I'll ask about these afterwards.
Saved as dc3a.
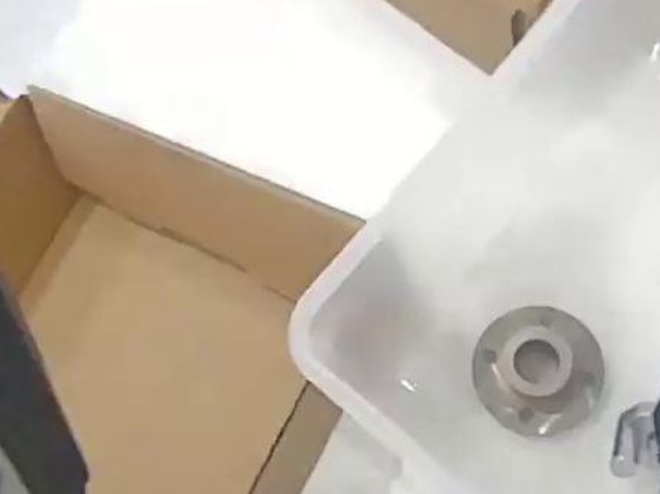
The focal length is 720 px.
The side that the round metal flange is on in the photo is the right.
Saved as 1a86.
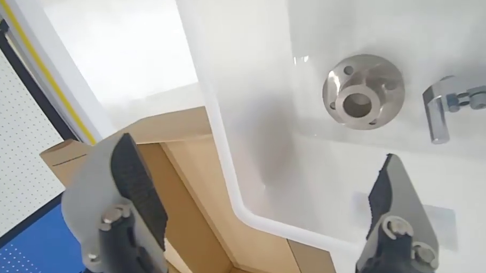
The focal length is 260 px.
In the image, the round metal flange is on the right.
